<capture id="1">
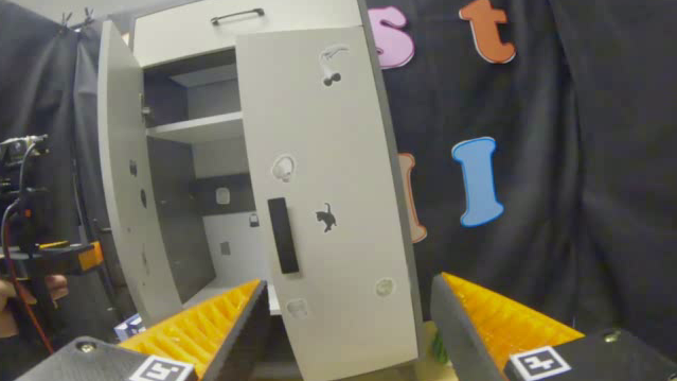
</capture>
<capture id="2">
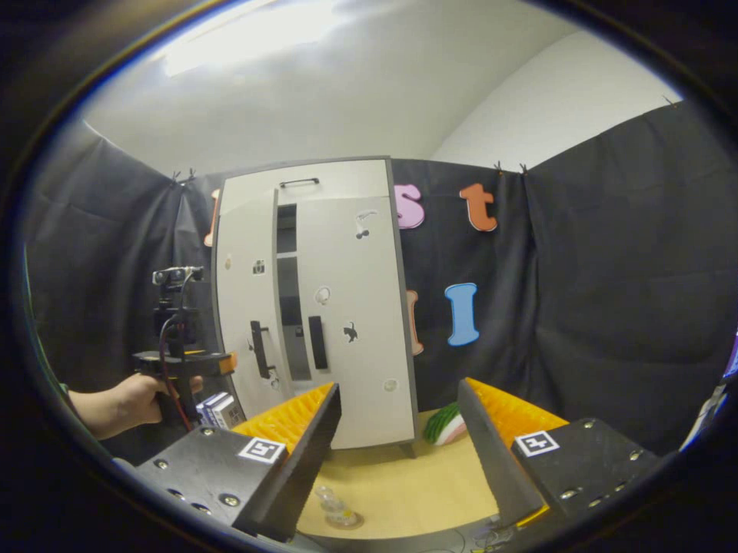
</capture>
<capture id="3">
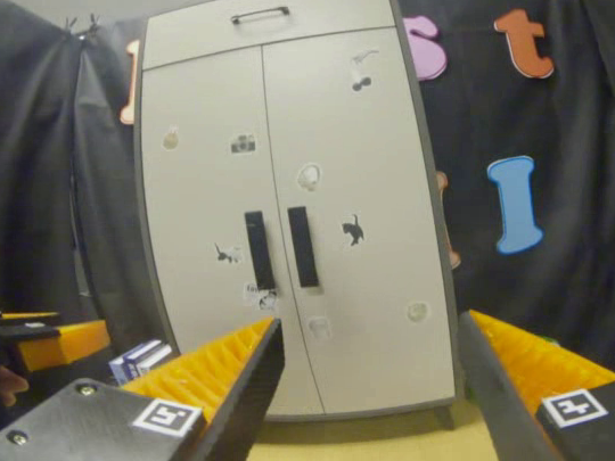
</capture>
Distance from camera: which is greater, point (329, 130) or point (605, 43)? Point (605, 43).
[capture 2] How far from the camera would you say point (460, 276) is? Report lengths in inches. Estimated at 41.1 inches.
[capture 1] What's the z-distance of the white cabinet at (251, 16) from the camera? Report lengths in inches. 23.7 inches from the camera.
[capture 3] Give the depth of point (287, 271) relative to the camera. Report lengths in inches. About 24.8 inches.
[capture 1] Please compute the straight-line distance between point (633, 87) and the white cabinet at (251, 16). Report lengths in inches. About 44.9 inches apart.
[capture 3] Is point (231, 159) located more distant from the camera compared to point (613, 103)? No
